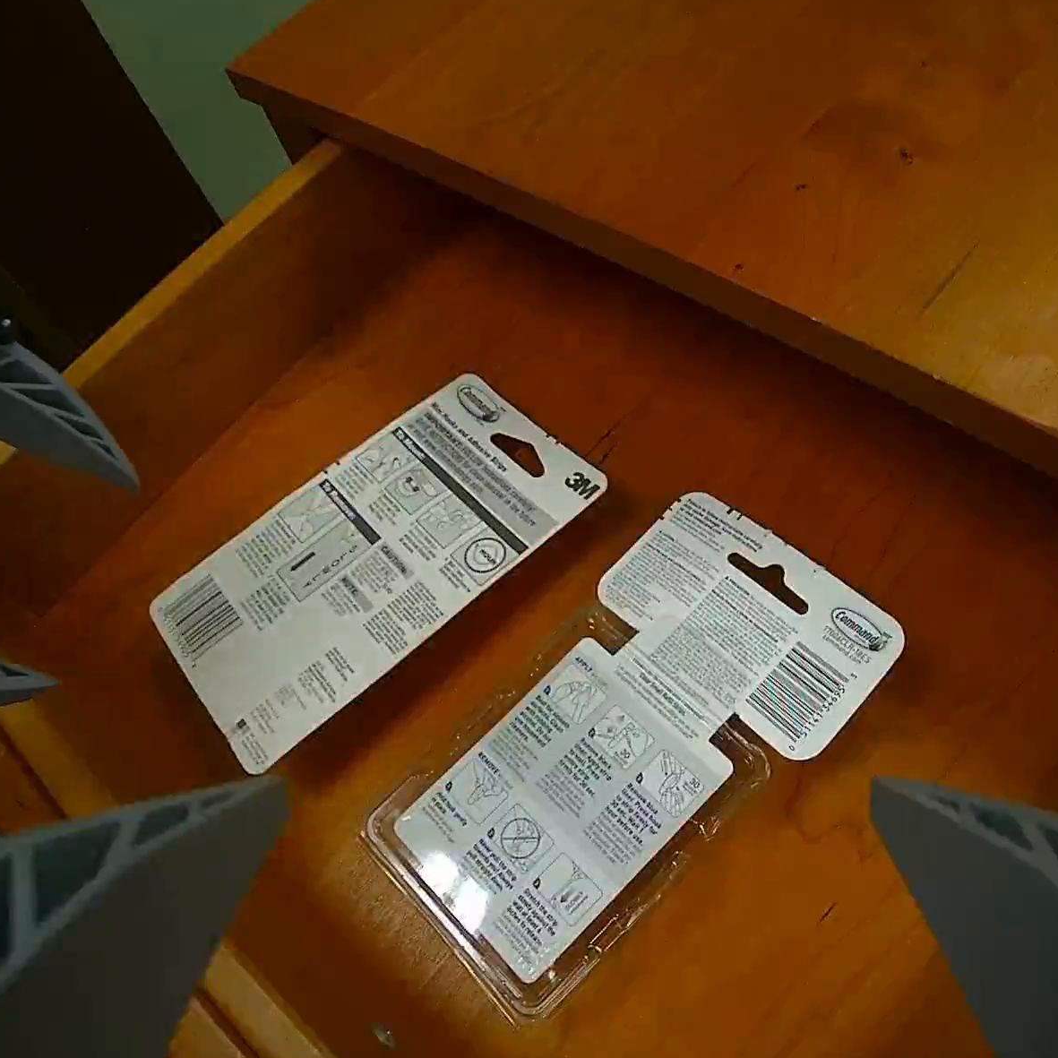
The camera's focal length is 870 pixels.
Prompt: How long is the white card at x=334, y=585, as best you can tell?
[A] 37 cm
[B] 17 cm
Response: [B]

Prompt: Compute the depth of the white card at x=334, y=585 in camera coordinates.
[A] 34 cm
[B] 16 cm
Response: [A]

